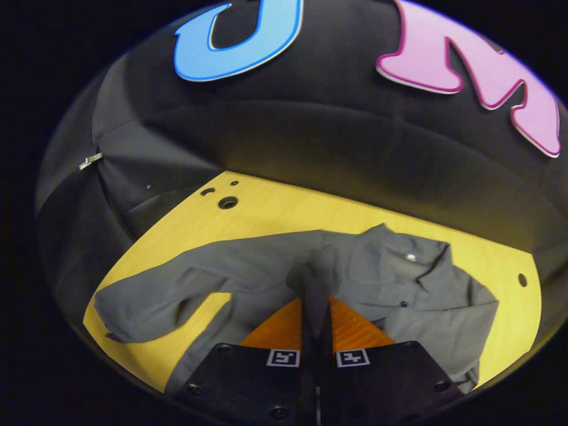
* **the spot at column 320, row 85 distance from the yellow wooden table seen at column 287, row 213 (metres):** 0.307
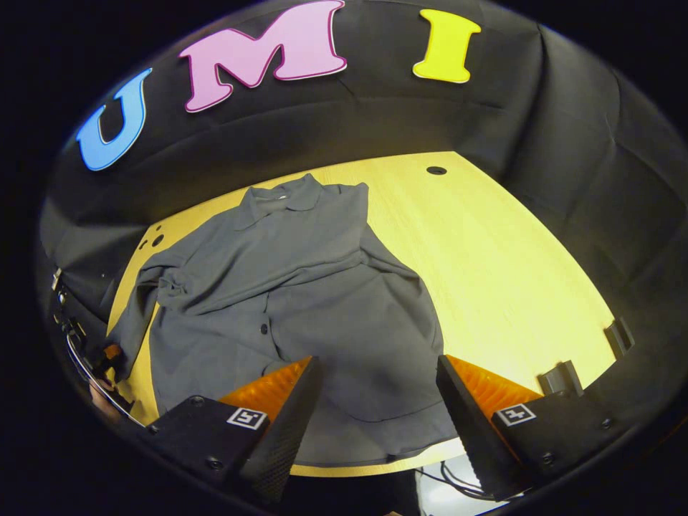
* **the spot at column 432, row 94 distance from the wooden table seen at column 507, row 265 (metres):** 0.497
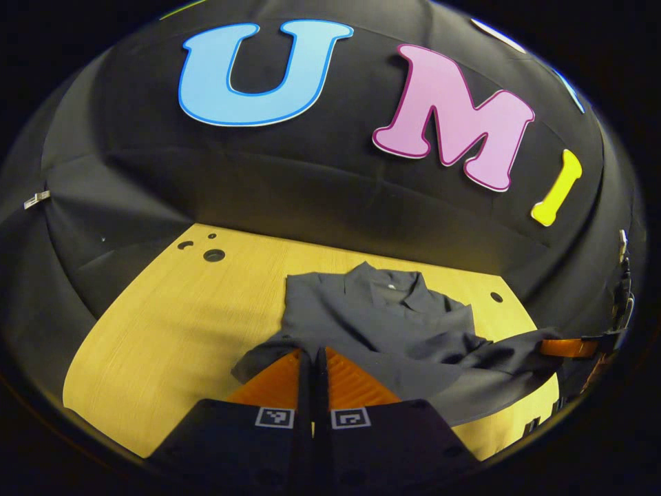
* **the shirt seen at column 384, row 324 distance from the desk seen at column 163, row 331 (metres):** 0.412
